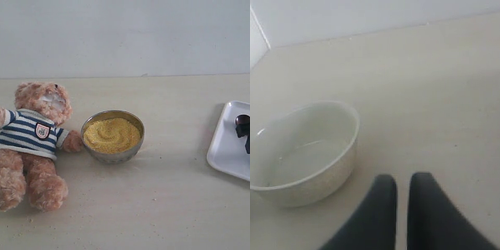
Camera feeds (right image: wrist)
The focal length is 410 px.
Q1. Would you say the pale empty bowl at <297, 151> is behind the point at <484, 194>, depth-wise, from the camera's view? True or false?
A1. True

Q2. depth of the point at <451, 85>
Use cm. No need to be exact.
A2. Approximately 52cm

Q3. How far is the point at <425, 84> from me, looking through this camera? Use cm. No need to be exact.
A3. Approximately 54cm

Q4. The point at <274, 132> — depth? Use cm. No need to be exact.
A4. Approximately 45cm

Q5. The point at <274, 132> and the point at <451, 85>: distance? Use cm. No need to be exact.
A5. Approximately 22cm

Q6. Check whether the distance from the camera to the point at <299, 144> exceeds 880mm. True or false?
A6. False

